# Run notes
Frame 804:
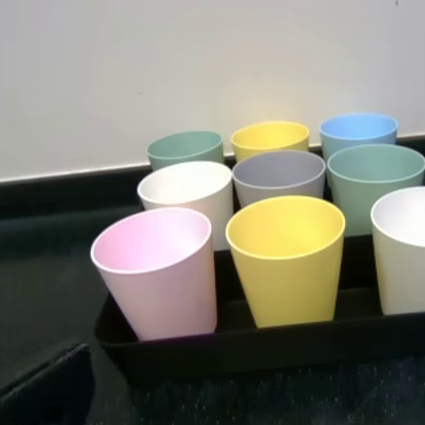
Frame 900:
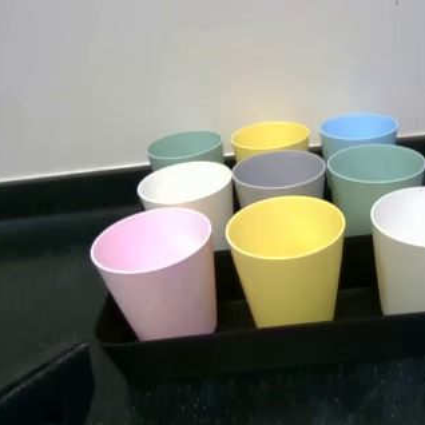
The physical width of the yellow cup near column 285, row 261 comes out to 6 centimeters.
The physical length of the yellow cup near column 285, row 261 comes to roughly 9 centimeters.
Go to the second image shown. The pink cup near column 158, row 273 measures 7 centimeters across.
